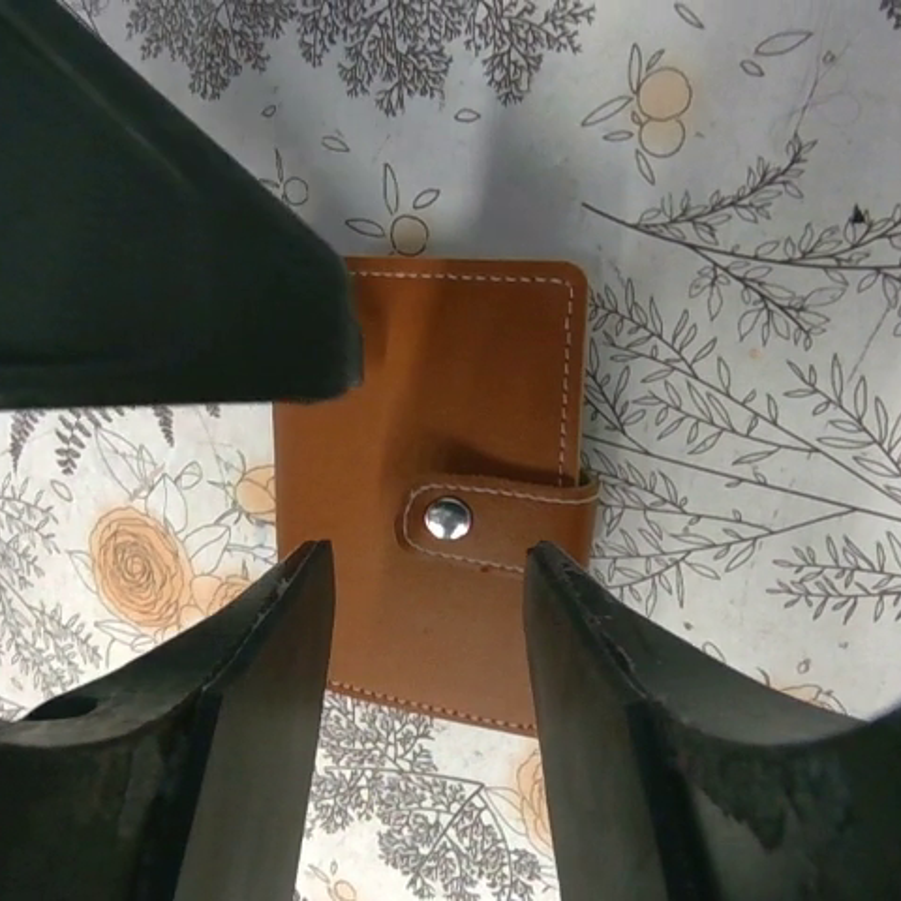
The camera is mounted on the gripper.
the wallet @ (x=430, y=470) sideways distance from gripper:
Right by 1 millimeter.
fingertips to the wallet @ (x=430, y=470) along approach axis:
28 millimeters.
